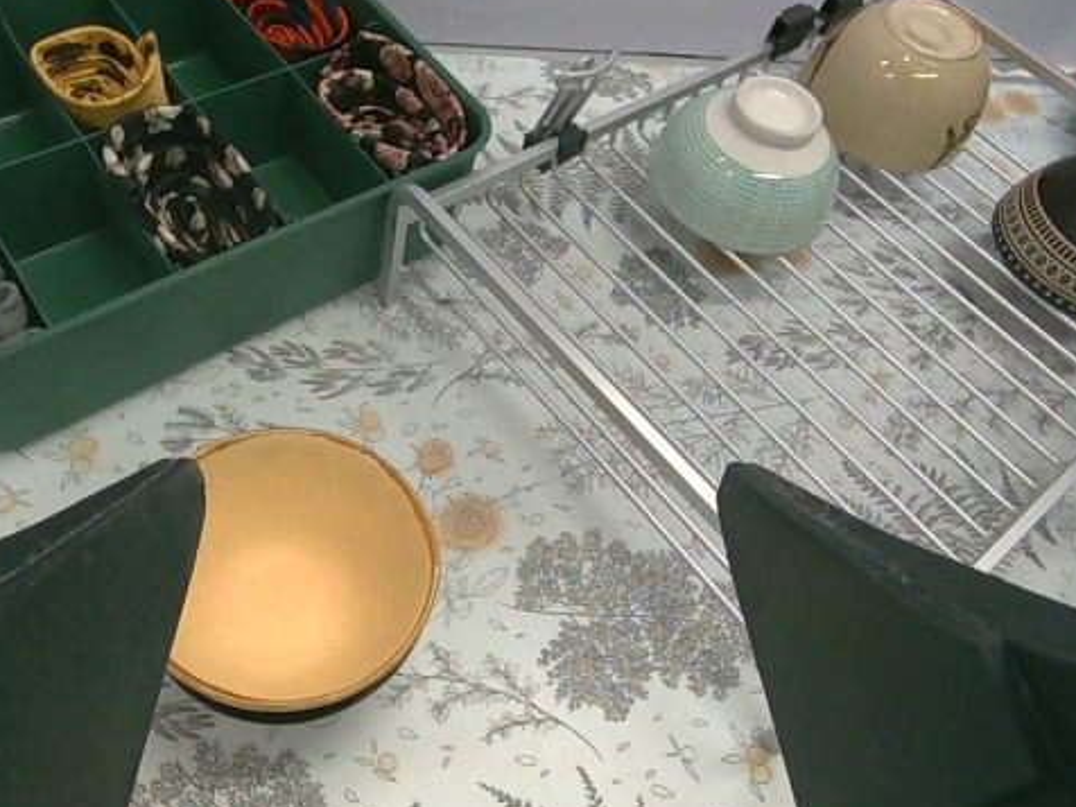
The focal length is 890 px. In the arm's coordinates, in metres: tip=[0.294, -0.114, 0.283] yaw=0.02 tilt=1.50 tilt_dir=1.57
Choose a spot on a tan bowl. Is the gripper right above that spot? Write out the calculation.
Tan bowl: at (317, 566)
Spot straight below the gripper: (359, 787)
Error right in the picture ≈ -0.026 m
Error up in the picture ≈ 0.082 m
Picture right, in the arm's axes = (cos(yaw), sin(yaw)) = (cos(0.02), sin(0.02)) = (1.000, 0.020)
Picture up, in the arm's axes = (-sin(yaw), cos(yaw)) = (-0.020, 1.000)
Move = error right × picture right + error up × picture up = -0.026 × (1.000, 0.020) + 0.082 × (-0.020, 1.000) = (-0.028, 0.081) m
Target = tip + move = (0.294, -0.114) + (-0.028, 0.081) = (0.266, -0.033) m
Length of the move = √((-0.028)² + 0.081²) = 0.086 m
Lined up (within 0.02 m)? 0.086 ≥ 0.02, so no
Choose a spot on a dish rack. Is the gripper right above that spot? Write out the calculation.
Dish rack: at (880, 367)
Spot straight below the gripper: (359, 787)
Error right in the picture ≈ 0.288 m
Error up in the picture ≈ 0.234 m
Picture right, in the arm's axes = (cos(yaw), sin(yaw)) = (cos(0.02), sin(0.02)) = (1.000, 0.020)
Picture up, in the arm's axes = (-sin(yaw), cos(yaw)) = (-0.020, 1.000)
Move = error right × picture right + error up × picture up = 0.288 × (1.000, 0.020) + 0.234 × (-0.020, 1.000) = (0.283, 0.240) m
Target = tip + move = (0.294, -0.114) + (0.283, 0.240) = (0.577, 0.126) m
Length of the move = √(0.283² + 0.240²) = 0.371 m
Lined up (within 0.02 m)? 0.371 ≥ 0.02, so no
